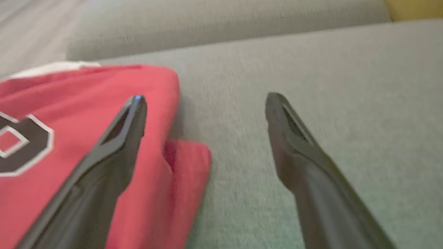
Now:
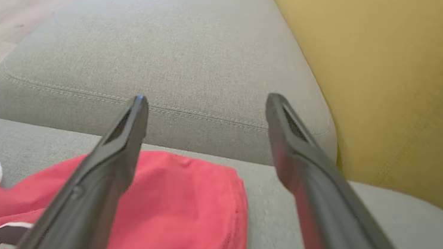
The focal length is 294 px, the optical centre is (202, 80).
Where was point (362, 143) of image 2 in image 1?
out of view
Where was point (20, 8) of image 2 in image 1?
[61, 25]
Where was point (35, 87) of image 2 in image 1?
[103, 42]
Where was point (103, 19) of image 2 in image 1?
out of view
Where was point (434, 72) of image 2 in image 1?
out of view
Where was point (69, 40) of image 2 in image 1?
[116, 2]
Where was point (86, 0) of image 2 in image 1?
out of view
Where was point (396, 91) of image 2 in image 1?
out of view
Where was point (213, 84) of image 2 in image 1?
out of view
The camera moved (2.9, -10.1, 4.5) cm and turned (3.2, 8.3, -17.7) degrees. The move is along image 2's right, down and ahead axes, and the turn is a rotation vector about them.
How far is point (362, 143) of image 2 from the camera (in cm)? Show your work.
Same point in image 1: out of view, so can't triangulate
Estimated depth: about 44.5 cm
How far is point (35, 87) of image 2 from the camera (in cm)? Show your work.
Same point in image 1: (103, 42)
Lens distortion: small
Corrected for the turn = (103, 42) rotated by (-3.2, -8.3, 17.7) degrees = (70, 20)
Parallax in y = 20 - 87 = -67 px
Pixels from centre = 20 - 80 = -60 px
Depth = (focal length * move down - pixels from centre * move ahead) / parallax = (294 * (-10.1) - (-60) * 4.5) / (-67) = (-2969.4 - (-270)) / (-67) = -2699.4 / (-67) = 40.3 cm
